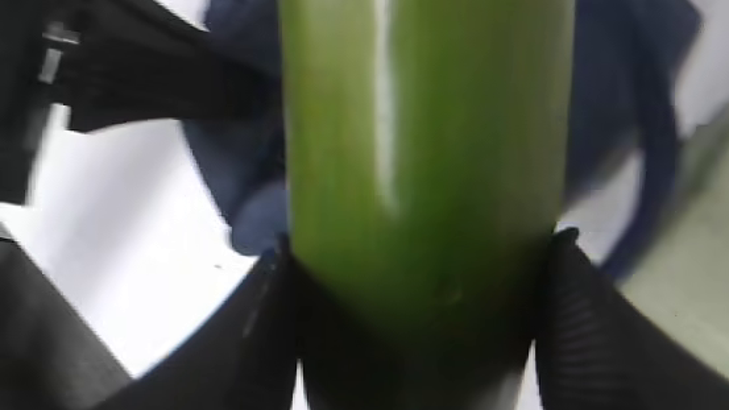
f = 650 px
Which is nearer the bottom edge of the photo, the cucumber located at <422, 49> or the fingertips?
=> the fingertips
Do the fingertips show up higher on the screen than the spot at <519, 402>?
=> yes
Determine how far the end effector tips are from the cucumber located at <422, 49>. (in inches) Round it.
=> 2
